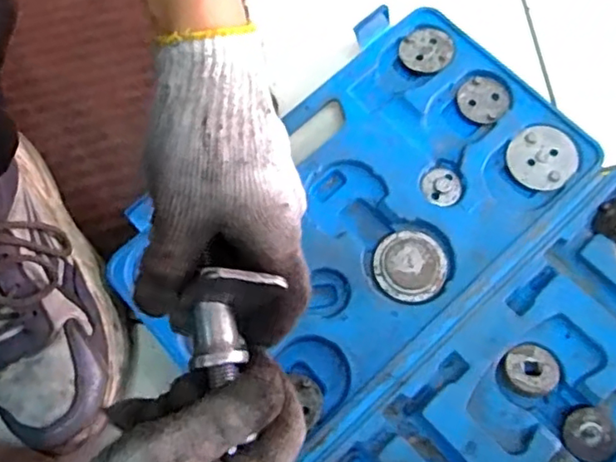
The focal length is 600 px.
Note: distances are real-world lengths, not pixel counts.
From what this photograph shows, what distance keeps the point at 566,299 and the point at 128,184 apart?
34.3cm

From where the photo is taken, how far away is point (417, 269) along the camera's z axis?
0.43 metres

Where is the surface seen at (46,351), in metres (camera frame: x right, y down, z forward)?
(-0.172, 0.080, 0.387)

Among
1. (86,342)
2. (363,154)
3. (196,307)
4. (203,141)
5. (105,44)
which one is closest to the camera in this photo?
(203,141)

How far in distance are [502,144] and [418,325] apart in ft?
0.53

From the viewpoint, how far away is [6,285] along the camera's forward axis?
386 millimetres

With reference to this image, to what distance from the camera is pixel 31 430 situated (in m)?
0.38

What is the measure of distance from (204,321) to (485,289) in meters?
0.22

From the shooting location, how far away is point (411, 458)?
389 mm

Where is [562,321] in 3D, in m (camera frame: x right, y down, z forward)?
(0.176, 0.063, 0.416)

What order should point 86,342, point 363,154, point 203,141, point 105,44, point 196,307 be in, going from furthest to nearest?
point 105,44 → point 363,154 → point 86,342 → point 196,307 → point 203,141

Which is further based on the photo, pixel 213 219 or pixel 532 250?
pixel 532 250

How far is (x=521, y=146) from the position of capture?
47.2 cm

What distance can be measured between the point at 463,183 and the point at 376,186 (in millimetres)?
66

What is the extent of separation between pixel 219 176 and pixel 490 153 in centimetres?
27.1

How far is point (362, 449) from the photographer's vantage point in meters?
0.40

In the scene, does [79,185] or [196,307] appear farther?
[79,185]

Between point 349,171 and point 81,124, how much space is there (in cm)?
23.3

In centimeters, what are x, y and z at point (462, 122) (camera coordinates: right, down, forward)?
(12.5, -8.8, 48.8)

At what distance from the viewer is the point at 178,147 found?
265mm

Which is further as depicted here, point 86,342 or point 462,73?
point 462,73

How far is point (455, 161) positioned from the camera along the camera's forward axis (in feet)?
1.56

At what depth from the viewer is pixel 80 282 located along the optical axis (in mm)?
421
